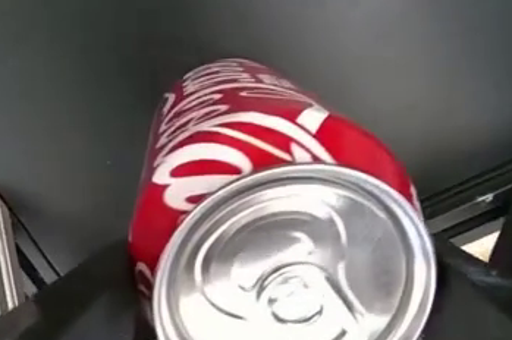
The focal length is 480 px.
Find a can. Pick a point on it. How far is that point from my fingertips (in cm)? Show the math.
Where the fingertips would meet: pixel (261, 261), depth ≈ 10.9 cm
Can: pixel (280, 242), depth ≈ 8.4 cm
Forward = object depth - fingertip depth = 8.4 - 10.9 = -2.5 cm
Right of the fingertips ≈ 0.1 cm
Down from the fingertips ≈ -0.8 cm
Distance = √(forward² + right² + down²) = √((-2.5)² + 0.1² + (-0.8)²) = 2.6 cm
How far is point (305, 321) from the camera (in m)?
0.087
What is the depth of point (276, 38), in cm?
18.8
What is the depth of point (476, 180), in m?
0.213
